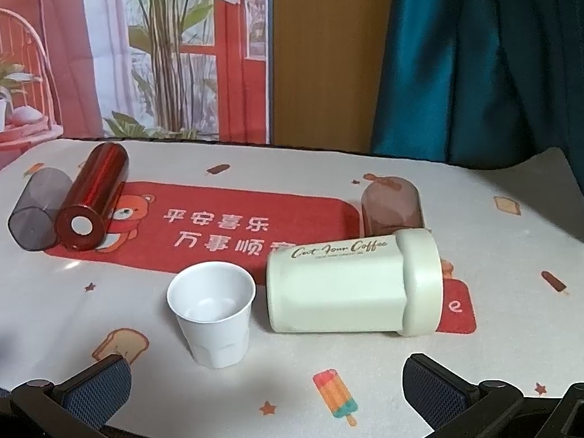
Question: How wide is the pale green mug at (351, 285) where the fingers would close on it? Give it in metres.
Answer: 0.074m

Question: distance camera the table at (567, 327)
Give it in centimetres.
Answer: 34.6cm

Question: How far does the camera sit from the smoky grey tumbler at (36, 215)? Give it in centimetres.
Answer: 41.6cm

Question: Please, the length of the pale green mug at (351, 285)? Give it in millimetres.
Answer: 133mm

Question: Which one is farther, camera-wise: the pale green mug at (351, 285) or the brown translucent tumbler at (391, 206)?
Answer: The brown translucent tumbler

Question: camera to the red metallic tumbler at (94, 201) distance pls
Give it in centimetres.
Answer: 43.5cm

